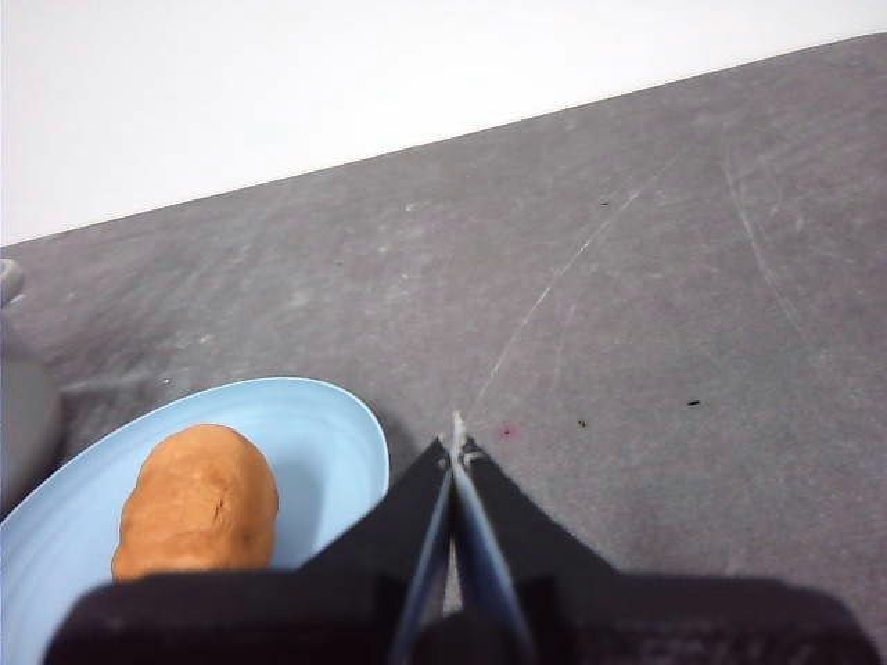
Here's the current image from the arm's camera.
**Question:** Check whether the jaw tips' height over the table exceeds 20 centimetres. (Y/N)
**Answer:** N

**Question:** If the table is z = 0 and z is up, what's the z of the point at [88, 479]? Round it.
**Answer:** 2 centimetres

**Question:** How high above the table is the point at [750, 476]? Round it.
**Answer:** 0 centimetres

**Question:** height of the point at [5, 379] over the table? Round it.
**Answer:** 7 centimetres

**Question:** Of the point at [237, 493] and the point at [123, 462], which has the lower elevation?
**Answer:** the point at [123, 462]

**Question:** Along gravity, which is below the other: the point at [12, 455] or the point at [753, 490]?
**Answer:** the point at [753, 490]

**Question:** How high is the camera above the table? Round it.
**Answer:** 21 centimetres

